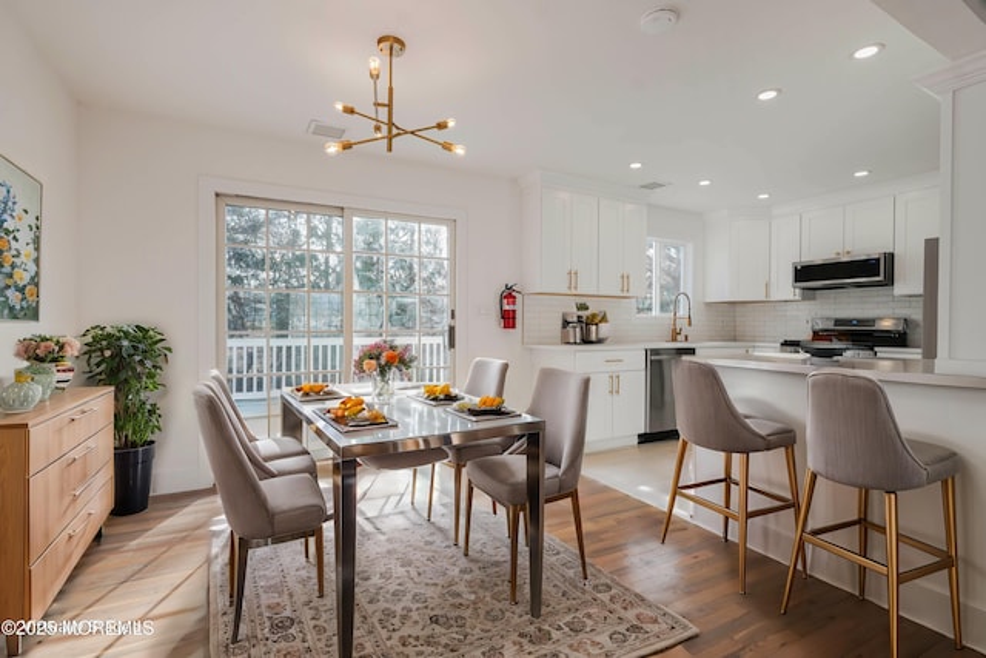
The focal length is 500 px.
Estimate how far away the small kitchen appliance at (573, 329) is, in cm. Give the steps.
Endpoints: (572, 310), (572, 344)
Real size ≈ 34.9 cm
Apparent size = 344 - 310 = 34 px
Distance = focal length * real size / apparent size = 500 * 34.9 / 34 = 513.2 cm
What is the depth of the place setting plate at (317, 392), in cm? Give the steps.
Endpoints: (292, 394), (339, 390)
Real size ≈ 26.5 cm
Apparent size = sqrt((339 - 292)^2 + (394 - 390)^2) = 47 px
Distance = focal length * real size / apparent size = 500 * 26.5 / 47 = 281.9 cm
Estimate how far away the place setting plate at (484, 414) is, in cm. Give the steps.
Endpoints: (446, 407), (522, 415)
Real size ≈ 34.1 cm
Apparent size = sqrt((522 - 446)^2 + (415 - 407)^2) = 76 px
Distance = focal length * real size / apparent size = 500 * 34.1 / 76 = 224.3 cm
